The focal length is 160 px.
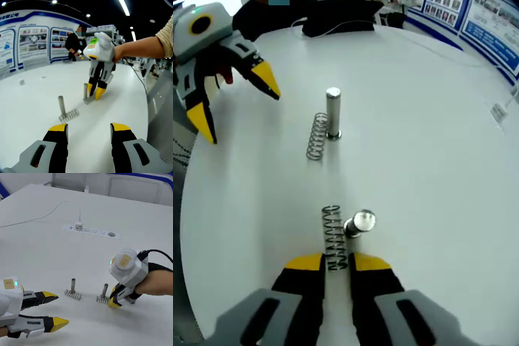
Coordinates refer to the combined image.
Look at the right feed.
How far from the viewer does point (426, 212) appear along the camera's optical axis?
0.14m

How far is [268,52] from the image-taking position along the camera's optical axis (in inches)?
10.50

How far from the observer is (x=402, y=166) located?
15.6cm

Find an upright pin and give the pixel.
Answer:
(359, 221)

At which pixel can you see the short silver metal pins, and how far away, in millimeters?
(333, 111), 127 millimeters

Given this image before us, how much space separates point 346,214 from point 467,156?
0.589 feet

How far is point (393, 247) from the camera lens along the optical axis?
12.3 centimetres

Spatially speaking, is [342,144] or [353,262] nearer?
[353,262]

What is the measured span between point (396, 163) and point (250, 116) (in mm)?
191

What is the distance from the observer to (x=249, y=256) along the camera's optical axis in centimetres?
11.0

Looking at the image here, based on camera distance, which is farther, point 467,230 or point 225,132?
point 225,132

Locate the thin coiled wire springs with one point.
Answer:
[316, 136]

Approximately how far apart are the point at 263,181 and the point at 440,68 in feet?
1.43

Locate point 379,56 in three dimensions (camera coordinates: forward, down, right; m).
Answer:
(0.260, -0.241, 0.071)

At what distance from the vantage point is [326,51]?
0.851ft

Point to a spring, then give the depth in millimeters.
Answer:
[333,238], 124 millimeters

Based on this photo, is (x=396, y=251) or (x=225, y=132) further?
(x=225, y=132)

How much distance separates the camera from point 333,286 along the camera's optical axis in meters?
0.11

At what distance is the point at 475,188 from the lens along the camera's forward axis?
152 millimetres

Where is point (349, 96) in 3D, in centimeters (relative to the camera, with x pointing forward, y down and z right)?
(19.4, -10.1, 0.5)

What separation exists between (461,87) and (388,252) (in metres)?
0.37
